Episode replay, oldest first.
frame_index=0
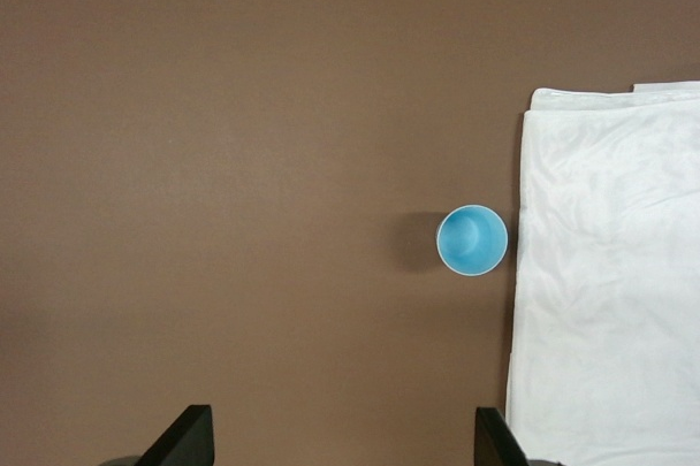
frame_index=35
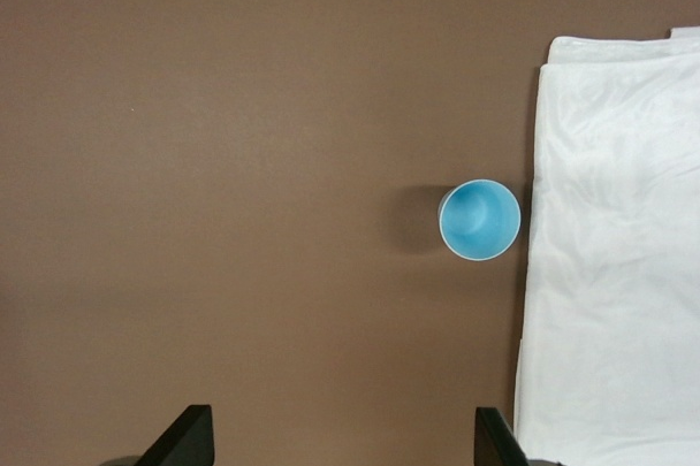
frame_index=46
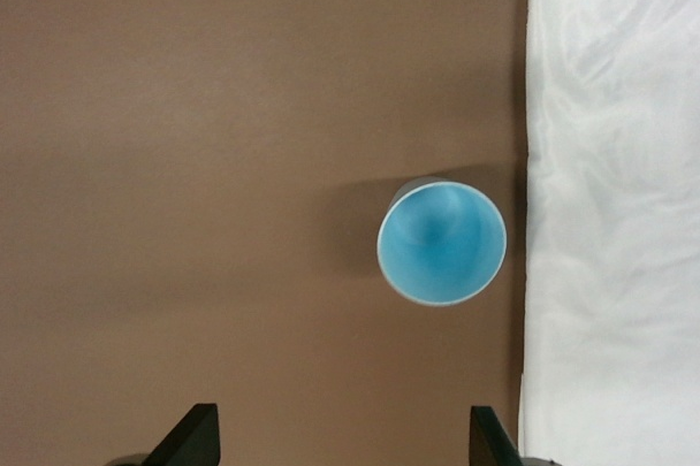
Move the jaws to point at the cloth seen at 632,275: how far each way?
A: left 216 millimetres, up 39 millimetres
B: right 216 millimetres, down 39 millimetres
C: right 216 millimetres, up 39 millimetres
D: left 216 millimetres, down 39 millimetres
C
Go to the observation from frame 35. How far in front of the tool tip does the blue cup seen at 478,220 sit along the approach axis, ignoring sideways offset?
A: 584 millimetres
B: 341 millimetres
B
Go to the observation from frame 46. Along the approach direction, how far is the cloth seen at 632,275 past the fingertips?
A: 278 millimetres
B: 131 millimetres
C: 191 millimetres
C
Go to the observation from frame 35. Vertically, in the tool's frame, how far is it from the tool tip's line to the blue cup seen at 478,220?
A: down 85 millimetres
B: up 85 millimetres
B
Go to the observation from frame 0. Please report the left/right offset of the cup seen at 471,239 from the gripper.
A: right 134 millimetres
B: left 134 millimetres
A
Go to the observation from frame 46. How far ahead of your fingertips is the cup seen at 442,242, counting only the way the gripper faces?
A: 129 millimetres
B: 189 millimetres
B
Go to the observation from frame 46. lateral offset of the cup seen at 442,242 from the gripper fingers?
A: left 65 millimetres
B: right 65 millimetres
B
